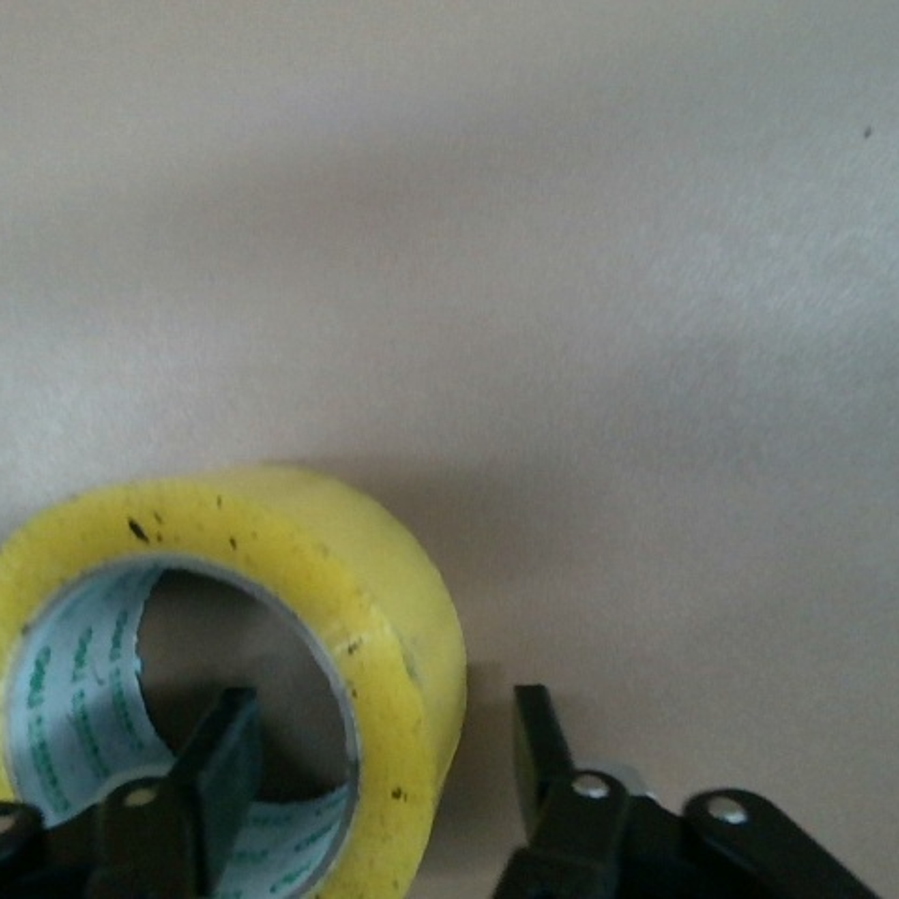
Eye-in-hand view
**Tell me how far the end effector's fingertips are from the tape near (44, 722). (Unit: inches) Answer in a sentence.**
The tape near (44, 722) lies roughly 2.8 inches from the fingertips.

